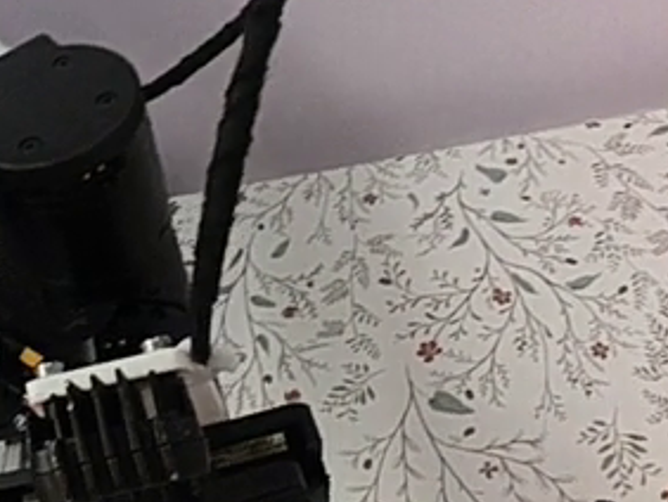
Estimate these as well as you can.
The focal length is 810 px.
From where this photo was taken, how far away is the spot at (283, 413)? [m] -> Estimated at 0.234 meters.
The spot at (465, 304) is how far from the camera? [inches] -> Estimated at 24.4 inches.
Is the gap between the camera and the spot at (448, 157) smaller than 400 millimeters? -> No
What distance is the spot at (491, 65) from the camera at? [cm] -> Depth: 77.6 centimeters.
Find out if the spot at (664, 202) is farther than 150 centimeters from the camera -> No
